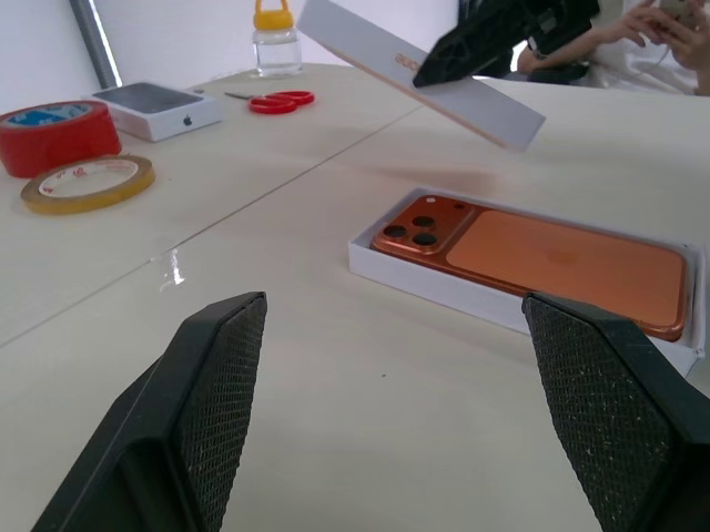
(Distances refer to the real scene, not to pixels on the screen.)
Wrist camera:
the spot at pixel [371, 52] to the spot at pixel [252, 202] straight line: 143 millimetres
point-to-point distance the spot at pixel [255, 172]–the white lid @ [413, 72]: 171 millimetres
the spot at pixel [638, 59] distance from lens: 967 millimetres
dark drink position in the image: not in view
